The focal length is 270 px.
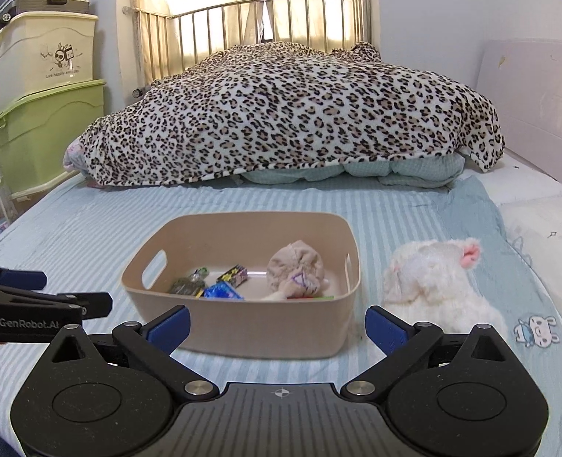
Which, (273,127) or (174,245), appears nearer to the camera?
(174,245)

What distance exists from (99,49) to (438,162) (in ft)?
5.919

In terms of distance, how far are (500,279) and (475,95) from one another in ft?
1.716

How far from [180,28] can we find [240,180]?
5.653 ft

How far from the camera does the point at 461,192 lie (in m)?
0.641

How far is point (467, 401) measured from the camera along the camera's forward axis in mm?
42

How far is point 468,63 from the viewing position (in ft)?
3.201

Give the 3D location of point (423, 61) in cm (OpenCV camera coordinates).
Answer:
(69.6, -83.3, 103.7)

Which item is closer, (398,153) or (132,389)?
(132,389)

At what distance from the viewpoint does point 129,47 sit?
1.239 m

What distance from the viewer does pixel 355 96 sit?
635 millimetres

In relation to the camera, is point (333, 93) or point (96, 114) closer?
point (333, 93)

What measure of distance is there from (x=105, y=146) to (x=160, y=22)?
1386 millimetres

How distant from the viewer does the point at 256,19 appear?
154.8cm

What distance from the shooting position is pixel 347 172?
858 millimetres

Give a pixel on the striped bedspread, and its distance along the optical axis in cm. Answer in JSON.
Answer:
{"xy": [81, 222], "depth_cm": 66.5}

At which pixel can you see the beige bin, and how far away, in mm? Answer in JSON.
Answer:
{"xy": [242, 324], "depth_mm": 277}

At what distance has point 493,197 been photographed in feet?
1.871

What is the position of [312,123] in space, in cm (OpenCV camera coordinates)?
(8.0, -27.1, 66.8)
